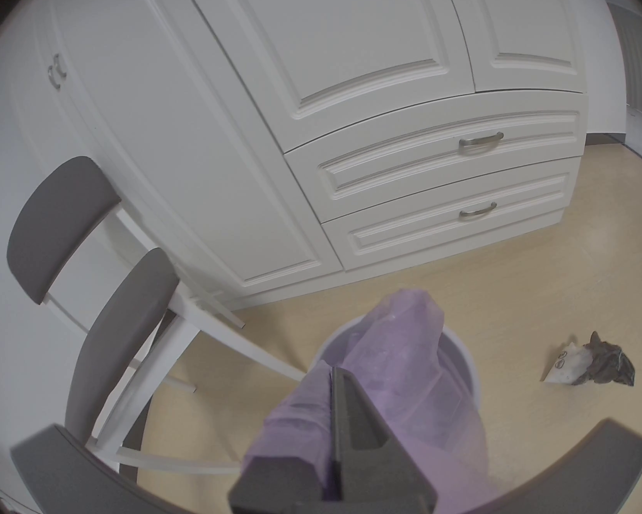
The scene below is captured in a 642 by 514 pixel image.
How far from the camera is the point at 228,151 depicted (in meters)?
0.363

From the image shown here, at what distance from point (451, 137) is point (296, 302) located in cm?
65.3

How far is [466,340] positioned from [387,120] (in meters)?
0.501

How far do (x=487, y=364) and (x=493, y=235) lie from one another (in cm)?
37.9

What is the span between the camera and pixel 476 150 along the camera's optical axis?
12.92 inches

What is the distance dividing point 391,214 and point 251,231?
0.353 meters

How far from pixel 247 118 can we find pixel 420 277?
1.940 feet

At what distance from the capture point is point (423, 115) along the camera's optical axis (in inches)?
11.86

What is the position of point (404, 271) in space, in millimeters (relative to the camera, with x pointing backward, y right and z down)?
(-597, 262, 45)

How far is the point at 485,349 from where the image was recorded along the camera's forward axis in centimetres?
34.6

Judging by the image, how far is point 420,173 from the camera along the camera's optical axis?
381mm

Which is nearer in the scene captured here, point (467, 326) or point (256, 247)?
point (467, 326)

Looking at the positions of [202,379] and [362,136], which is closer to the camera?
[362,136]

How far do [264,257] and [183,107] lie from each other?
41.9 cm

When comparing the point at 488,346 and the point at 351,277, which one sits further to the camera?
the point at 351,277

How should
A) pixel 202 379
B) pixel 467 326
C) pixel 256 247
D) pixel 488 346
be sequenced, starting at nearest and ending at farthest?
pixel 488 346 → pixel 467 326 → pixel 256 247 → pixel 202 379

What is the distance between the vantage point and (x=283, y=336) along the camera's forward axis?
0.621 meters

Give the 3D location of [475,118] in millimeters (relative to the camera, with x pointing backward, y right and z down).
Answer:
(-284, 300, -278)

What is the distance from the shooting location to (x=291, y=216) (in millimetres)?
474

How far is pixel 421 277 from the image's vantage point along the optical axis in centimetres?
55.7

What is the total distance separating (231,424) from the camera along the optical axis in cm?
45.5

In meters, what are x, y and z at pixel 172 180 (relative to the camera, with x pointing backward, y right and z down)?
(-0.397, -0.354, -0.185)

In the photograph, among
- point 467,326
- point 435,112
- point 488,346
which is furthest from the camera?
point 467,326
